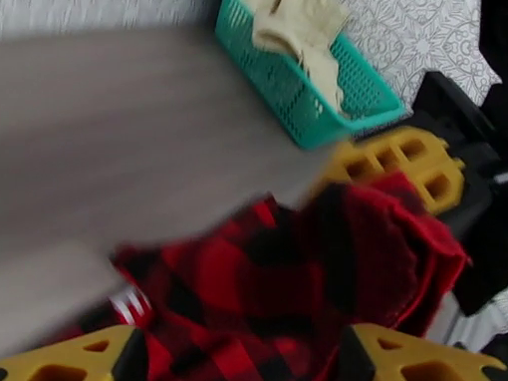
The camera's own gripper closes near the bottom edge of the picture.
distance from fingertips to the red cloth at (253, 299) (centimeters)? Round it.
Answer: Straight-line range from the fingertips to the red cloth at (253, 299): 6 cm.
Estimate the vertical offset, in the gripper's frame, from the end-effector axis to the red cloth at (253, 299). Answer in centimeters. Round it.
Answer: In the gripper frame, the vertical correction needed to align with the red cloth at (253, 299) is 4 cm down.
